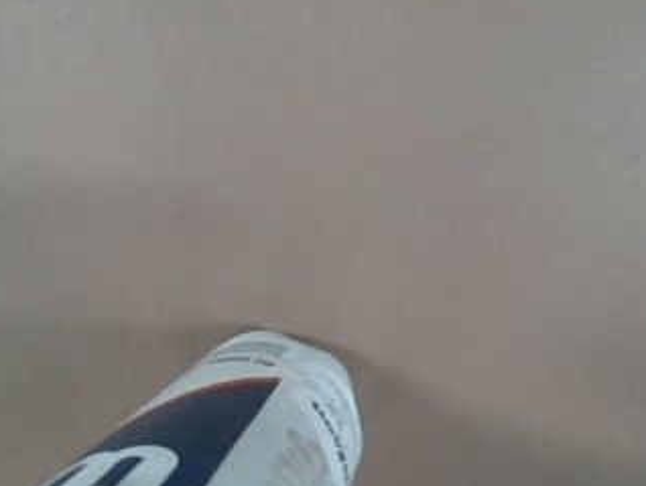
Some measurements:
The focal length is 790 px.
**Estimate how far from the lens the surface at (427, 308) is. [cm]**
approx. 32.1 cm

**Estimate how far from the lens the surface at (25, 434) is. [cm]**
approx. 34.5 cm

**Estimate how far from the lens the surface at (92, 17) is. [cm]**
approx. 32.4 cm

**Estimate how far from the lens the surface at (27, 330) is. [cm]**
approx. 34.0 cm

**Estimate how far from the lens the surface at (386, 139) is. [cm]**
approx. 31.6 cm

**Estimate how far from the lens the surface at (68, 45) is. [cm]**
approx. 32.6 cm

